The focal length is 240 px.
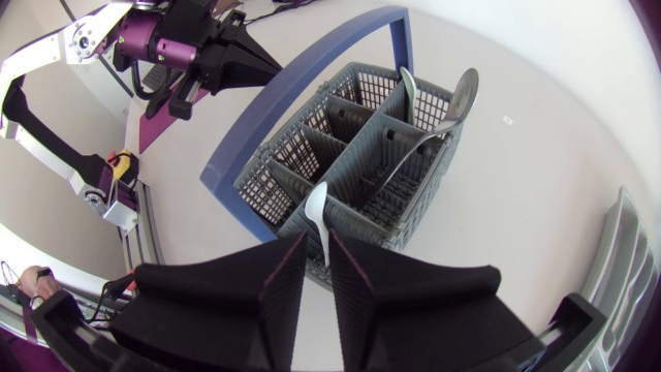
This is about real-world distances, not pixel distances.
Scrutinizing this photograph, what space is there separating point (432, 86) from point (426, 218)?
0.160 metres

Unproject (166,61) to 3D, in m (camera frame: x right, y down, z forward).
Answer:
(-0.155, -0.114, 0.179)

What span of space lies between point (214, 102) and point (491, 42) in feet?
2.393

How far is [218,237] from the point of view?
327mm

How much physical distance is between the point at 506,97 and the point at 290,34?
59.8 centimetres

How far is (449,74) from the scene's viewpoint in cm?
38.3

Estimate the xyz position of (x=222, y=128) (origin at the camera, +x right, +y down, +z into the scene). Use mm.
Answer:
(-207, -95, 457)

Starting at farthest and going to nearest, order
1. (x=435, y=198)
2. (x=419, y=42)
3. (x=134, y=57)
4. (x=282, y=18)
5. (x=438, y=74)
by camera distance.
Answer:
(x=282, y=18) > (x=419, y=42) > (x=438, y=74) > (x=435, y=198) > (x=134, y=57)

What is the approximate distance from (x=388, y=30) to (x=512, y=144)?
0.419 metres

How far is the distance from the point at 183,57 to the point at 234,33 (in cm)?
6.1

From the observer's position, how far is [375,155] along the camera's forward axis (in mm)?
255

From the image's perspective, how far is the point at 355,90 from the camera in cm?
29.1

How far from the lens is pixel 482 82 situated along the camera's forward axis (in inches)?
14.03

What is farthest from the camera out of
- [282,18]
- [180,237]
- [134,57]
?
[282,18]

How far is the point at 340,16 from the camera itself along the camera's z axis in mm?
621

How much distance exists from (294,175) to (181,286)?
0.182m

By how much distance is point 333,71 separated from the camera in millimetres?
460

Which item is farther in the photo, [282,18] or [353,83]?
[282,18]

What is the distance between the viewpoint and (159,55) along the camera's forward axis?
0.171 metres

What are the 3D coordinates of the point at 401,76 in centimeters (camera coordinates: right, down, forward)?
(9.5, -11.6, 25.2)

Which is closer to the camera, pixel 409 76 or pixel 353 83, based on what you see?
pixel 409 76

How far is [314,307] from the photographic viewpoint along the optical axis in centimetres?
24.8

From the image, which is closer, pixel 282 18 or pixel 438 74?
pixel 438 74
